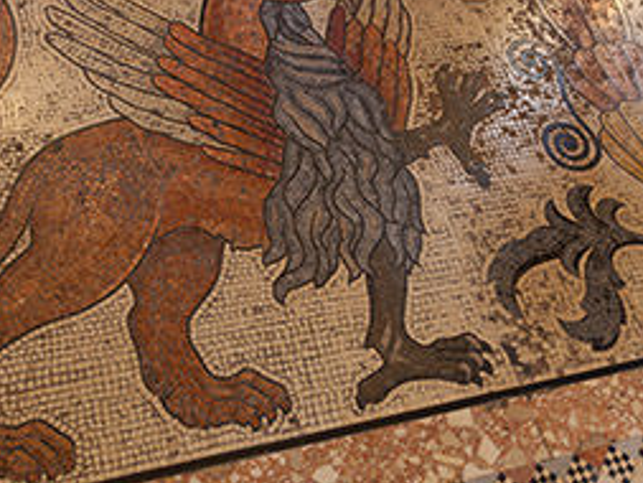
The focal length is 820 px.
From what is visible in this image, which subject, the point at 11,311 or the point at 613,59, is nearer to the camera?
the point at 11,311

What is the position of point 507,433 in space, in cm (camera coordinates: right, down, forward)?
(27, 27, 128)

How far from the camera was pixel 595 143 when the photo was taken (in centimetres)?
154

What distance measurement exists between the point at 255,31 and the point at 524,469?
0.86m

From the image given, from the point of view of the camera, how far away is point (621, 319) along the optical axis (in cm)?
140

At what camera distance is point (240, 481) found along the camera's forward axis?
46.1 inches

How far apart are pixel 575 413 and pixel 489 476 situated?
0.58 feet

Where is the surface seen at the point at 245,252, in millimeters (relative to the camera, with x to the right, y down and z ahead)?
(-123, 16, 1315)

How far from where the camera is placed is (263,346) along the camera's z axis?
4.11 feet

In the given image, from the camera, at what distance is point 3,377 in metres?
1.15

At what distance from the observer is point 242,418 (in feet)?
3.95

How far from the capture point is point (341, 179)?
1.40 metres

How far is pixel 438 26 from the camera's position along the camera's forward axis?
5.23 ft

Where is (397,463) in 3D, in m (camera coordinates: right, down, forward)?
(0.10, 0.31, 1.23)

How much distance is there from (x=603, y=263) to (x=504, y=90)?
36 cm

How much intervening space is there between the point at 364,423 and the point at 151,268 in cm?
39

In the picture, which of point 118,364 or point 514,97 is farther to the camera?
point 514,97

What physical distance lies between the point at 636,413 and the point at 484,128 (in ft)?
1.72

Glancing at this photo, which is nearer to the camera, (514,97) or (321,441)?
(321,441)

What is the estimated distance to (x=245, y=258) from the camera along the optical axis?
1312mm

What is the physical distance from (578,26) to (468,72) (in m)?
0.28
